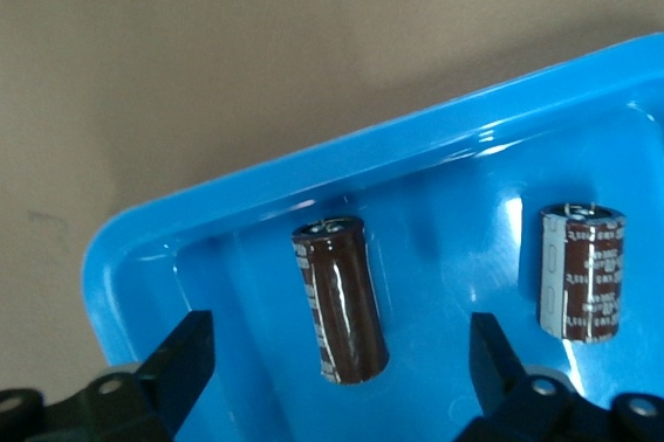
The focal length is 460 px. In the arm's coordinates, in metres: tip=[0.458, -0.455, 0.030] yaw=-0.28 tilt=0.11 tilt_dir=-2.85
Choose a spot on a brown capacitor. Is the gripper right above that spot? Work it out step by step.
Brown capacitor: at (328, 244)
Where the gripper would land: (344, 328)
Gap right in the picture ≈ -0.005 m
Gap up in the picture ≈ 0.033 m
Picture right, in the arm's axes = (cos(yaw), sin(yaw)) = (cos(-0.28), sin(-0.28)) = (0.961, -0.276)
Picture up, in the arm's axes = (-sin(yaw), cos(yaw)) = (0.276, 0.961)
Move = gap right * picture right + gap up * picture up = -0.005 * (0.961, -0.276) + 0.033 * (0.276, 0.961) = (0.004, 0.033) m
Target = tip + move = (0.458, -0.455) + (0.004, 0.033) = (0.462, -0.422) m
Length of the move = sqrt(0.004^2 + 0.033^2) = 0.033 m
Lined up (within 0.02 m)? 0.033 >= 0.02, so no
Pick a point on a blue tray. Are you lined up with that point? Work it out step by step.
Blue tray: at (628, 128)
Where the gripper would land: (344, 328)
Gap right in the picture ≈ 0.110 m
Gap up in the picture ≈ 0.073 m
Picture right, in the arm's axes = (cos(yaw), sin(yaw)) = (cos(-0.28), sin(-0.28)) = (0.961, -0.276)
Picture up, in the arm's axes = (-sin(yaw), cos(yaw)) = (0.276, 0.961)
Move = gap right * picture right + gap up * picture up = 0.110 * (0.961, -0.276) + 0.073 * (0.276, 0.961) = (0.126, 0.040) m
Target = tip + move = (0.458, -0.455) + (0.126, 0.040) = (0.584, -0.415) m
Length of the move = sqrt(0.126^2 + 0.040^2) = 0.132 m
Lined up (within 0.02 m)? 0.132 >= 0.02, so no
